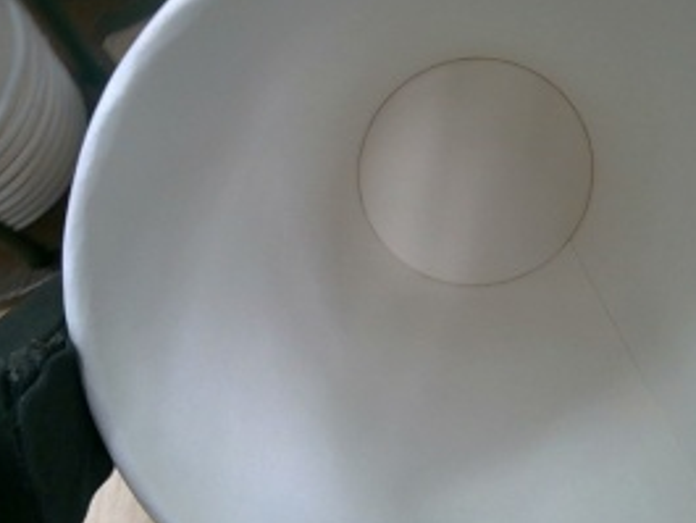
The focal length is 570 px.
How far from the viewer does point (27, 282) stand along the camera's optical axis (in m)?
0.179

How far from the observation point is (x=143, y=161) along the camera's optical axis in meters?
0.057

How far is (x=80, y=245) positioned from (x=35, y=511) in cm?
2.5

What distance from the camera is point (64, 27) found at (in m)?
0.168

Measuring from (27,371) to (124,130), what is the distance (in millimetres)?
25

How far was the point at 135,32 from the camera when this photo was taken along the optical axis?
212mm

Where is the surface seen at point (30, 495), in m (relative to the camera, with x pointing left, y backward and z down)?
(0.030, -0.054, 0.022)

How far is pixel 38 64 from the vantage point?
6.10 inches

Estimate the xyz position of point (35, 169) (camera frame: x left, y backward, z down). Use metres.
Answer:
(0.090, -0.166, -0.027)

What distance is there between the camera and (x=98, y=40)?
20.5cm

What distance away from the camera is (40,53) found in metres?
0.157

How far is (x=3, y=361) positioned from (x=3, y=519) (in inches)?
0.58

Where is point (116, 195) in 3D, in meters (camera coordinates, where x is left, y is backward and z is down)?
(0.023, -0.056, -0.006)

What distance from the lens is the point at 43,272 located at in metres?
0.179

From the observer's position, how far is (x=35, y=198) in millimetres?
173

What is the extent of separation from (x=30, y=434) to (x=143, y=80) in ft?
0.113
